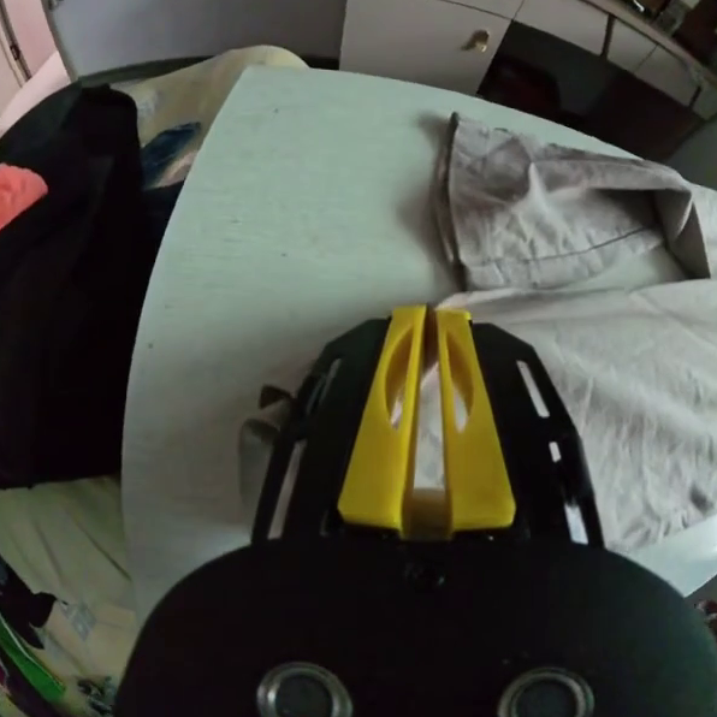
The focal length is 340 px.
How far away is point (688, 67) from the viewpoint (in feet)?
1.346

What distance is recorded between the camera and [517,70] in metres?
0.960

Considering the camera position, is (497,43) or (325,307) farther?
(497,43)

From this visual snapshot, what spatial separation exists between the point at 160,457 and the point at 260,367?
0.199 ft

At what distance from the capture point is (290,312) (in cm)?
15.4

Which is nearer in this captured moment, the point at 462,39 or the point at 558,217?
the point at 558,217

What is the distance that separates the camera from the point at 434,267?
0.164 meters

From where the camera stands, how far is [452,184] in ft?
0.558

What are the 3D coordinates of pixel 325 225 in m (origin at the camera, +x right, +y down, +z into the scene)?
(-0.019, -0.066, 0.165)

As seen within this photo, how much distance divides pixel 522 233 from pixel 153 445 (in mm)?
212

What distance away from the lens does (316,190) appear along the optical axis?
0.169m

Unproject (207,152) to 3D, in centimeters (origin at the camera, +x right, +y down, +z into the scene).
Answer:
(-9.6, -11.5, 17.0)

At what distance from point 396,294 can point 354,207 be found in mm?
54

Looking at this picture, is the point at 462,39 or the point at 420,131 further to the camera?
the point at 462,39

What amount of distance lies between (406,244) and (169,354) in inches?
4.96

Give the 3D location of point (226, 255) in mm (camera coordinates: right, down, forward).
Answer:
(-66, -48, 158)

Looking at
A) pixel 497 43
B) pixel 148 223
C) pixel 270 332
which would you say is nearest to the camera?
pixel 270 332

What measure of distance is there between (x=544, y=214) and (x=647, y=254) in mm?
104

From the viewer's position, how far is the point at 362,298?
15.8cm

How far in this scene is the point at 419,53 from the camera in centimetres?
66.0

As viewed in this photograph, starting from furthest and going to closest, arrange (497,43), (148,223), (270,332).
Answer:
1. (497,43)
2. (148,223)
3. (270,332)

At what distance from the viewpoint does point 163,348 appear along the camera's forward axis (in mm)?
146

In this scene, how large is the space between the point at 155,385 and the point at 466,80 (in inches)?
41.62
